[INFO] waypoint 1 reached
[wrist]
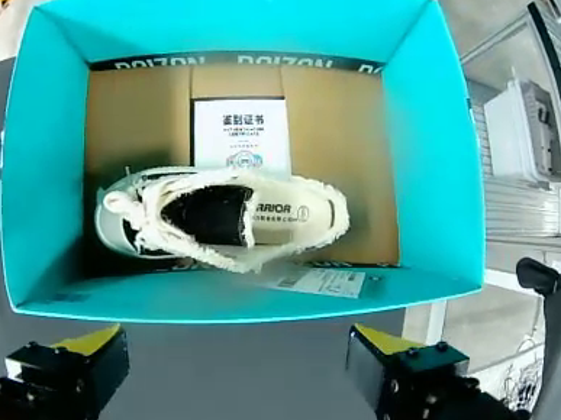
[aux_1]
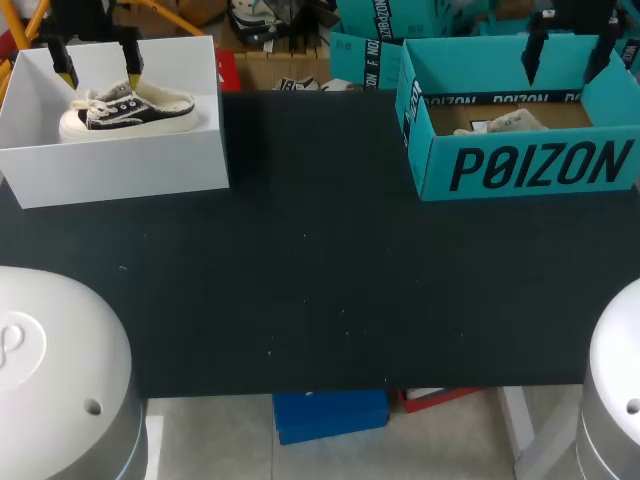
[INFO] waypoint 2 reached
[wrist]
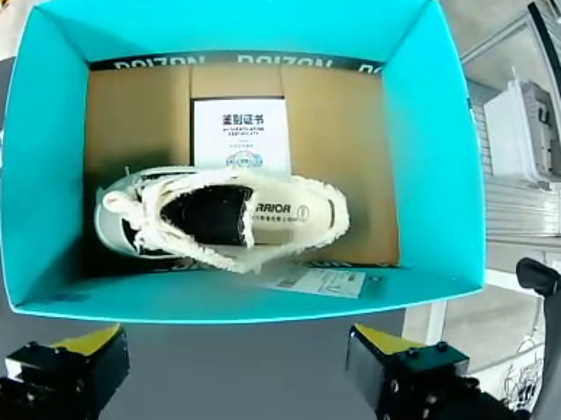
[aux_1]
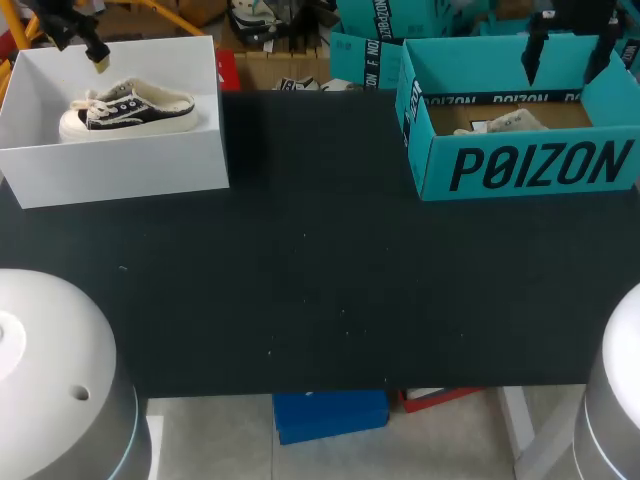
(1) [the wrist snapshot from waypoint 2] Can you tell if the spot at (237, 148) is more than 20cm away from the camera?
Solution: yes
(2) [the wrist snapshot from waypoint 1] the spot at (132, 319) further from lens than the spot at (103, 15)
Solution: no
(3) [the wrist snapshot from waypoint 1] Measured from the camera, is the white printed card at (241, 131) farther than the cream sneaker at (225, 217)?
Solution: yes
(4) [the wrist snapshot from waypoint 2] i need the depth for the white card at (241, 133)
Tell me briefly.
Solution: 34.7cm or so.
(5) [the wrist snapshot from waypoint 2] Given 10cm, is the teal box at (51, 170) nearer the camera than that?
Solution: no
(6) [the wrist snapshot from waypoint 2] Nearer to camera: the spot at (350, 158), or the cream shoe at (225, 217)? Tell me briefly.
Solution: Looks like the cream shoe at (225, 217).
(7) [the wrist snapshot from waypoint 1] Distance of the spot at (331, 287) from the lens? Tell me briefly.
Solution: I'd estimate 25.0cm.
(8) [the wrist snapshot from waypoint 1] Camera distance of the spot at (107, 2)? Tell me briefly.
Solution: About 20.8cm from the camera.
